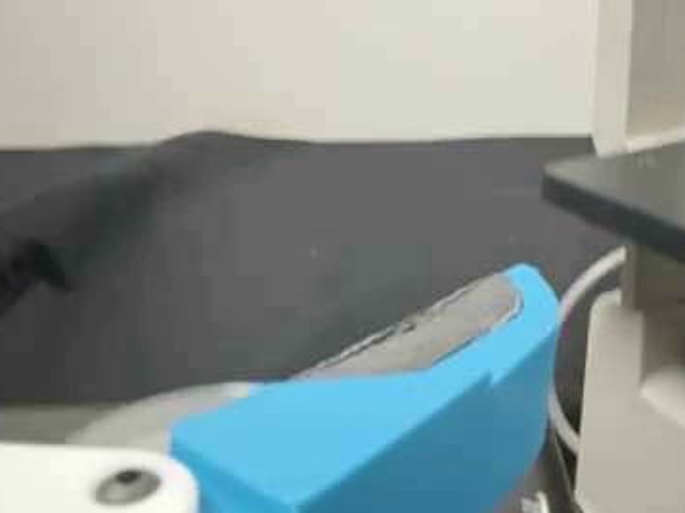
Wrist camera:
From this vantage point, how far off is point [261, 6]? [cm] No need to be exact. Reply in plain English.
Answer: Measured from the camera, point [261, 6] is 100 cm away.
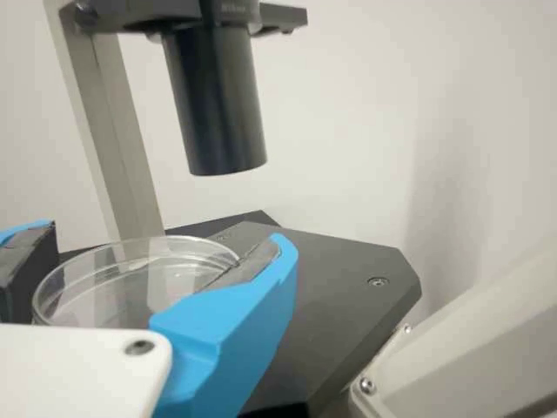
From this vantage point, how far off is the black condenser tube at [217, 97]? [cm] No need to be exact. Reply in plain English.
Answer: Measured from the camera, the black condenser tube at [217, 97] is 19 cm away.
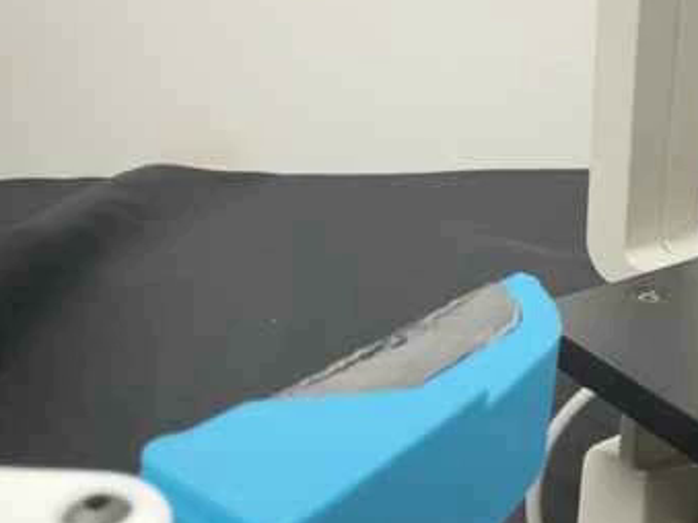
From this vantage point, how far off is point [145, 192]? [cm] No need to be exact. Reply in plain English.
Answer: Measured from the camera, point [145, 192] is 90 cm away.
